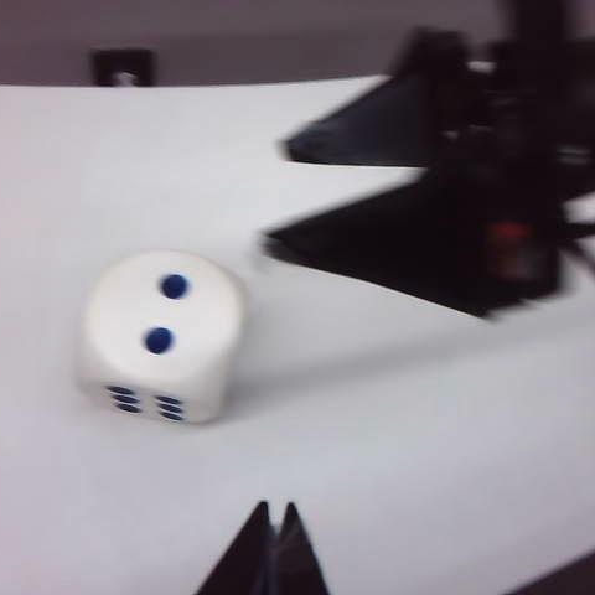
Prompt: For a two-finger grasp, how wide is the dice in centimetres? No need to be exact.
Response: Maybe 8cm.

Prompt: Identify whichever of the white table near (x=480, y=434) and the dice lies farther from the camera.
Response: The white table is further.

